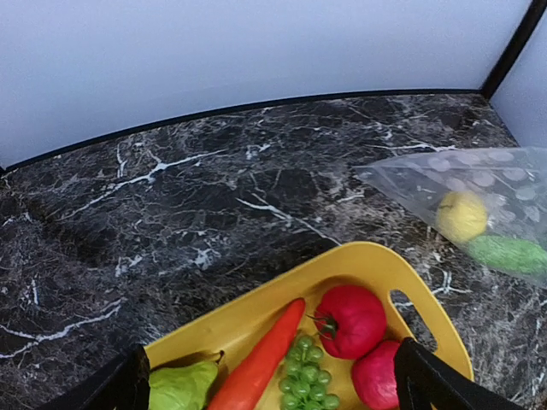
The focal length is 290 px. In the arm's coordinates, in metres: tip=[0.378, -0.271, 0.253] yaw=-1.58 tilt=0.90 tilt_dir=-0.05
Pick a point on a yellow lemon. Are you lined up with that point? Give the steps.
Yellow lemon: at (462, 215)
Going straight down, the gripper lands at: (262, 353)
Gap right in the image: about 0.259 m
Gap up in the image: about 0.141 m
Image right, in the arm's axes = (cos(yaw), sin(yaw)) = (cos(-1.58), sin(-1.58)) = (-0.009, -1.000)
Image up, in the arm's axes = (-sin(yaw), cos(yaw)) = (1.000, -0.009)
Move = gap right * image right + gap up * image up = 0.259 * (-0.009, -1.000) + 0.141 * (1.000, -0.009) = (0.139, -0.260) m
New position = tip + move = (0.378, -0.271) + (0.139, -0.260) = (0.517, -0.531) m
Distance to move = sqrt(0.139^2 + (-0.260)^2) = 0.295 m
Lined up (within 0.02 m)? 0.295 >= 0.02, so no
